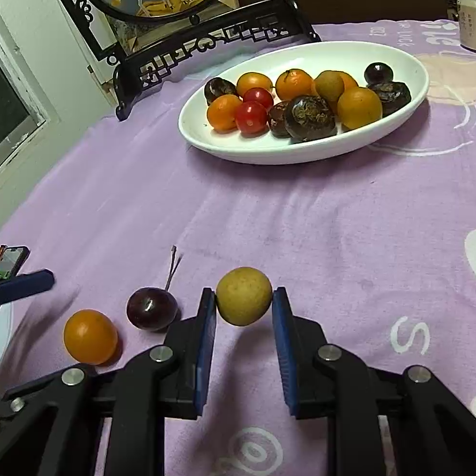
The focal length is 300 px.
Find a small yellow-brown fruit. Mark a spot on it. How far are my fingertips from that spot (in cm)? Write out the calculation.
Where the fingertips would meet: at (248, 304), depth ≈ 12.9 cm
Small yellow-brown fruit: at (243, 296), depth ≈ 11.7 cm
Forward = object depth - fingertip depth = 11.7 - 12.9 = -1.2 cm
Right of the fingertips ≈ -0.2 cm
Down from the fingertips ≈ -0.7 cm
Total distance = √(forward² + right² + down²) = √((-1.2)² + (-0.2)² + (-0.7)²) = 1.4 cm
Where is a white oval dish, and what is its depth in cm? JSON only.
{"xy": [405, 66], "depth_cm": 24.5}
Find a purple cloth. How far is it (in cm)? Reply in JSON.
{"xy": [347, 221], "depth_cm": 17.9}
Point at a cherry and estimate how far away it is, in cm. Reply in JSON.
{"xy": [151, 309], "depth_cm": 15.8}
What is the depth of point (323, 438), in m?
0.102
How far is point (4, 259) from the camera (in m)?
0.301
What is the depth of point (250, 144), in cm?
26.0
